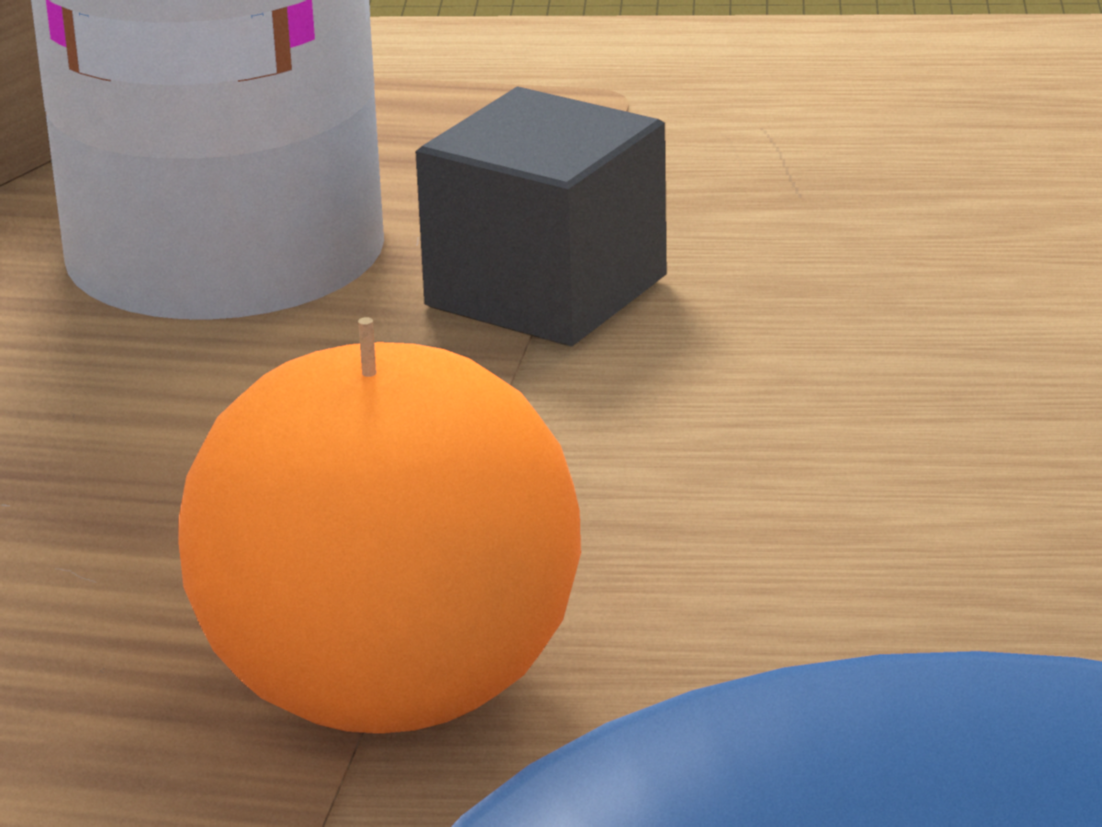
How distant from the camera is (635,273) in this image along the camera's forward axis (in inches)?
25.84

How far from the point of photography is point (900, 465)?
0.595 metres

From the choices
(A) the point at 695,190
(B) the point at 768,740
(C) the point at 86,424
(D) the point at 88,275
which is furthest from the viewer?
(A) the point at 695,190

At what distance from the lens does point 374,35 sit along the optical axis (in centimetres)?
80.7

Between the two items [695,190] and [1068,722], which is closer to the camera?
[1068,722]

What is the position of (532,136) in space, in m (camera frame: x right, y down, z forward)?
(-0.004, -0.061, 0.643)

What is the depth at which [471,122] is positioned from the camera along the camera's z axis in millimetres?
651

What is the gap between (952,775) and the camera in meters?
0.484

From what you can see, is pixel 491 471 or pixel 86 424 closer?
pixel 491 471

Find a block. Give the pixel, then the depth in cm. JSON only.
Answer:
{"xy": [543, 214], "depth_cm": 62.8}

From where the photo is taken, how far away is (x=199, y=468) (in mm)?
501

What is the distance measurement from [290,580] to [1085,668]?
0.136 metres

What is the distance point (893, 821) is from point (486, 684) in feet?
0.241

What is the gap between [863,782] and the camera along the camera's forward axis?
483 mm

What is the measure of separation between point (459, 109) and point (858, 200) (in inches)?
4.53

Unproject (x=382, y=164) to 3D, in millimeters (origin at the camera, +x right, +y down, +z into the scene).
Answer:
(-42, -62, 729)

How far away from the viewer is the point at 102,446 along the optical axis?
24.02 inches

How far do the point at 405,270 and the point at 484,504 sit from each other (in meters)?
0.200
